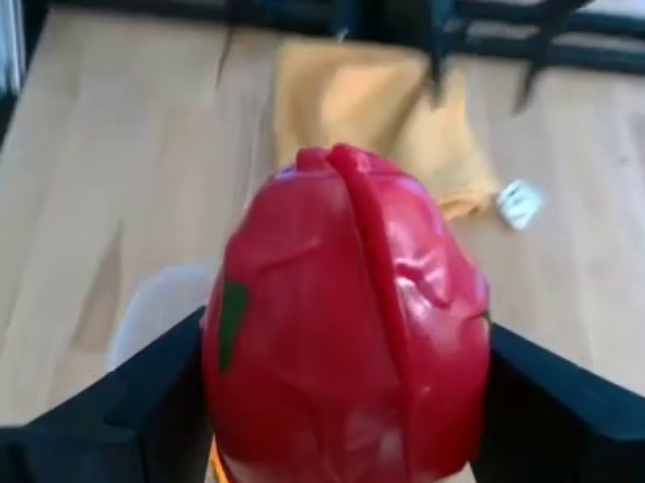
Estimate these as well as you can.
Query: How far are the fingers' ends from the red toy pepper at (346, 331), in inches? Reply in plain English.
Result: Distance from the claw tips to the red toy pepper at (346, 331) is estimated at 1.5 in.
